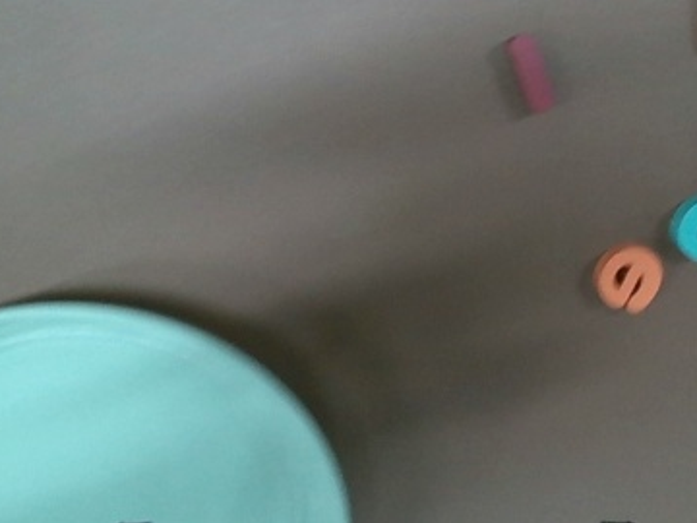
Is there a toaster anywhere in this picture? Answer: No, there is no toaster in view.
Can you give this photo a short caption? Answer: Colorful small pieces and a round turquoise item on gray
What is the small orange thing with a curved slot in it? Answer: A letter "e"
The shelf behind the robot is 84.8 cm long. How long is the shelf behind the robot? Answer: 84.8 cm
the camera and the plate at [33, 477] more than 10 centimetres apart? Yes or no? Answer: Yes.
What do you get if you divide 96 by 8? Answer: Dividing 96 by 8 gives 12.
